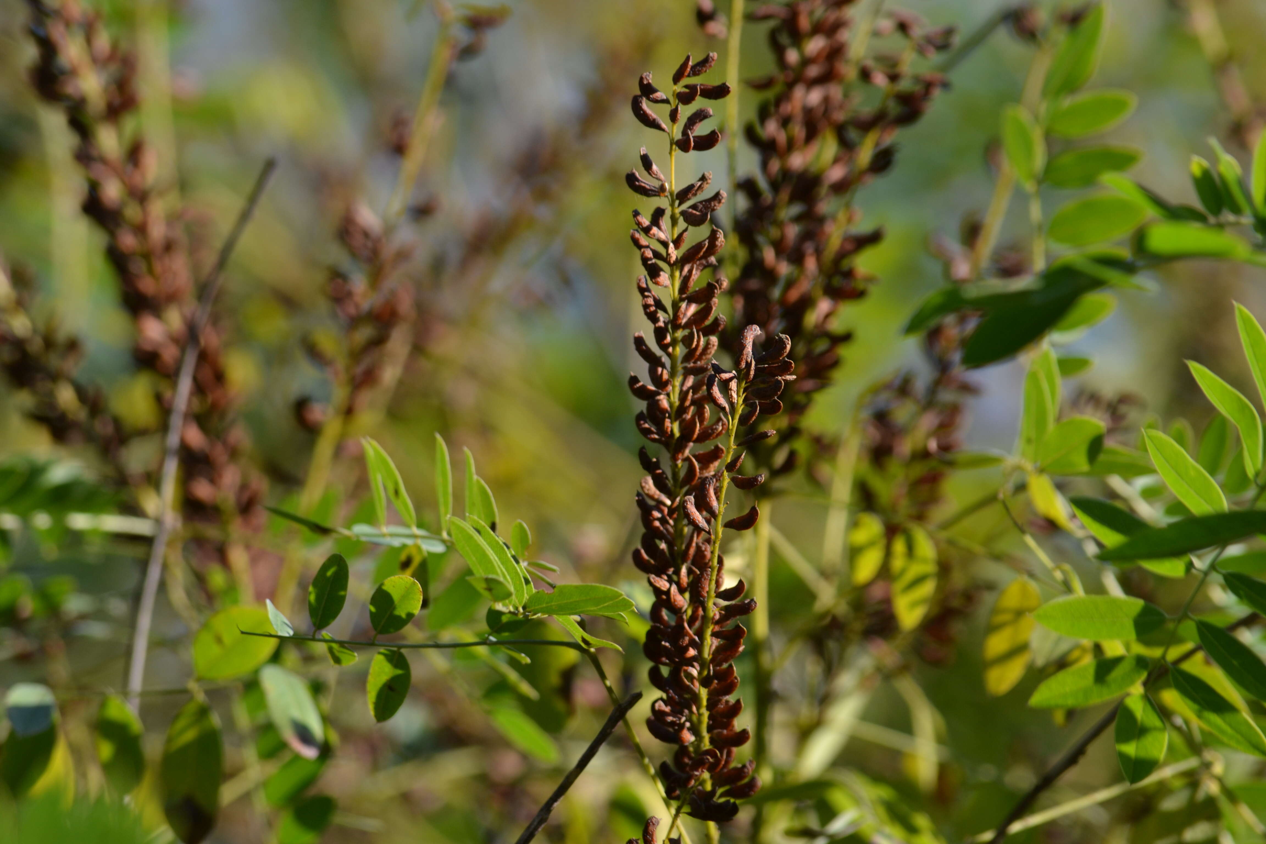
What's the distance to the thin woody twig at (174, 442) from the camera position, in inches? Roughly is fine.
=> 13
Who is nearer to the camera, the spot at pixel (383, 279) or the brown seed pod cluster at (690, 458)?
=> brown seed pod cluster at (690, 458)
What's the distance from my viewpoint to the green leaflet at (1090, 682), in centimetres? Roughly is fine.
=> 25
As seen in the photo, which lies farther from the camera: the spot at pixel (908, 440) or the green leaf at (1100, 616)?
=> spot at pixel (908, 440)
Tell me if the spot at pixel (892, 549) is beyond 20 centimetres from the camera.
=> Yes.
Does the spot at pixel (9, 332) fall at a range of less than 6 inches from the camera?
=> No.
